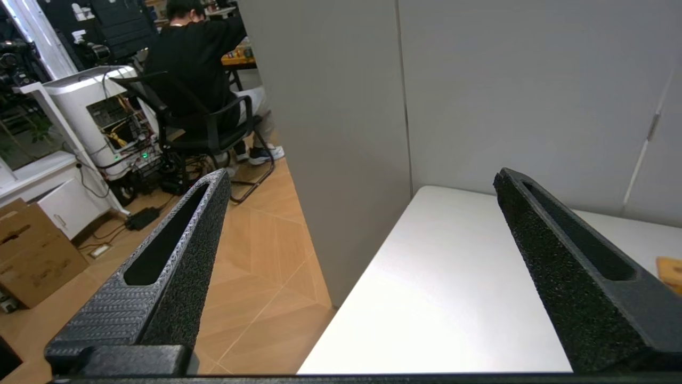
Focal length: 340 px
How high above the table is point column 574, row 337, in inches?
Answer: 15.8
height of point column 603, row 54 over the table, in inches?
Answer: 11.5
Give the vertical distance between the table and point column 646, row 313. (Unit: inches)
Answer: 16.5
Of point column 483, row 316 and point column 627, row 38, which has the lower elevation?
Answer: point column 483, row 316
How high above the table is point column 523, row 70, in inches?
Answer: 10.6
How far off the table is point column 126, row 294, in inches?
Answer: 17.2
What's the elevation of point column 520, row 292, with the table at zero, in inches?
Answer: 0.0
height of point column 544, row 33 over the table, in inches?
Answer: 12.9
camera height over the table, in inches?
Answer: 19.2
